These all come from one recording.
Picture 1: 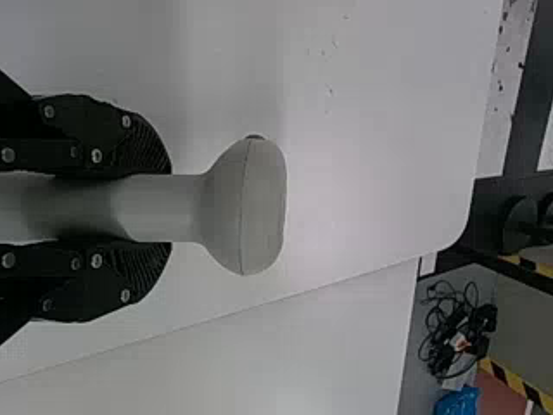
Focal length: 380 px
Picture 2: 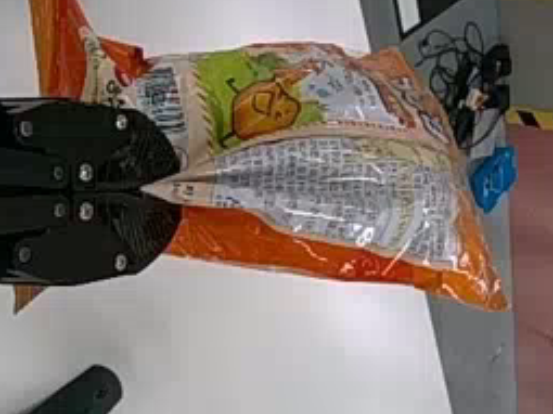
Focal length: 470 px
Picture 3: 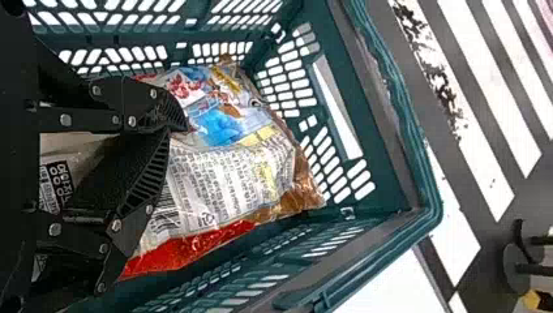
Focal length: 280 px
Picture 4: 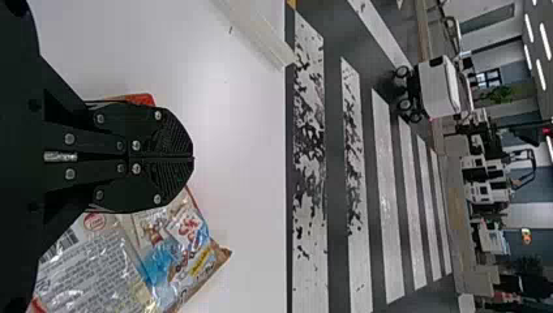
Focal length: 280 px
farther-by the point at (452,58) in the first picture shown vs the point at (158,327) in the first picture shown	72 mm.
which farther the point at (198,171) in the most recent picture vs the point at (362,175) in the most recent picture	The point at (362,175) in the most recent picture.
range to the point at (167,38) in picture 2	358 mm.
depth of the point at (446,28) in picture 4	8223 mm.
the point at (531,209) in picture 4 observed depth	9892 mm.
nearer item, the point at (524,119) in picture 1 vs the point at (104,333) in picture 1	The point at (104,333) in picture 1.
